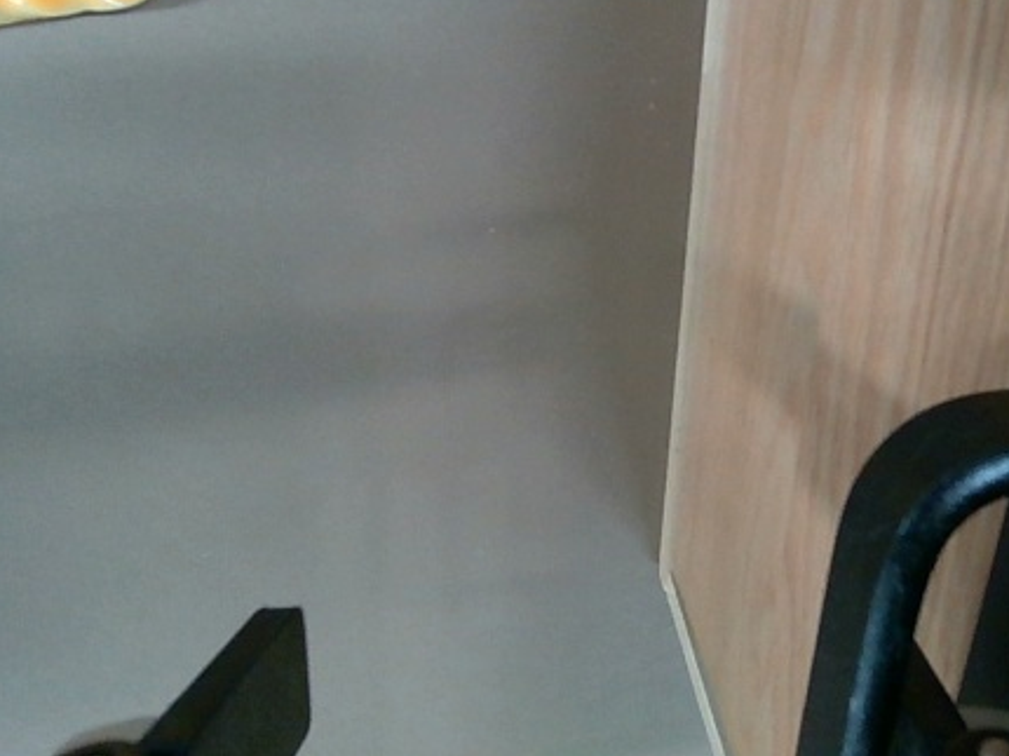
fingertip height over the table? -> 21.6 cm.
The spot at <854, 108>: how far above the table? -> 13.8 cm.
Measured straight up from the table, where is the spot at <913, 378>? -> 18.9 cm.
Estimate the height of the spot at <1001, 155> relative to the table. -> 20.3 cm.
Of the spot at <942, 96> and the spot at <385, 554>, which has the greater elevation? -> The spot at <942, 96>.
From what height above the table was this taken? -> 34.6 cm.
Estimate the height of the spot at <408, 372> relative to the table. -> 0.0 cm.
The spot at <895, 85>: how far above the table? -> 15.8 cm.
